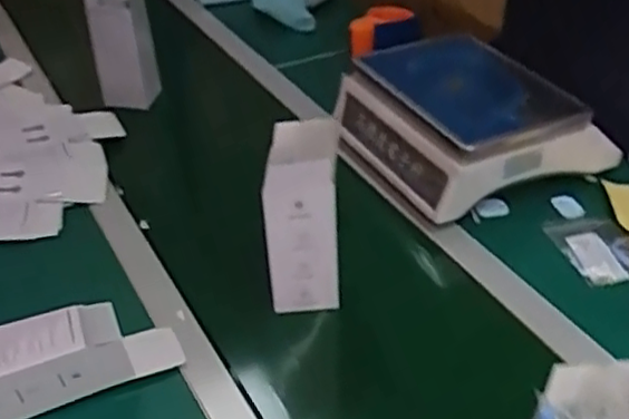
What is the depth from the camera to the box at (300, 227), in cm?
78.5
